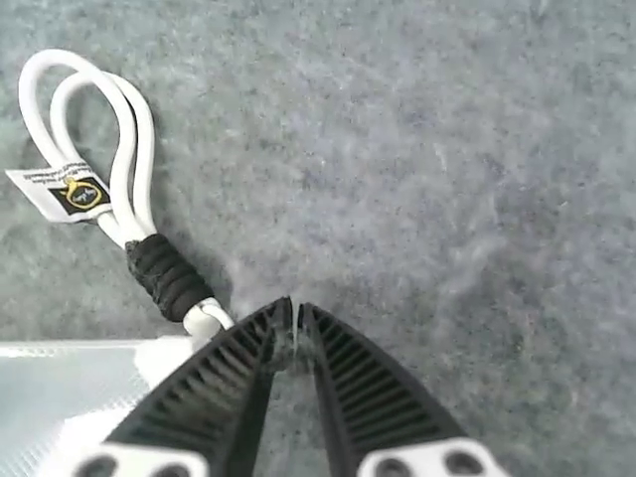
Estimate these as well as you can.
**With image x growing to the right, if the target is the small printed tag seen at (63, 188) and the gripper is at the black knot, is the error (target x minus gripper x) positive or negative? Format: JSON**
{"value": "negative"}

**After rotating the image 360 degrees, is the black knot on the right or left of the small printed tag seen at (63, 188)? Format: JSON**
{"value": "right"}

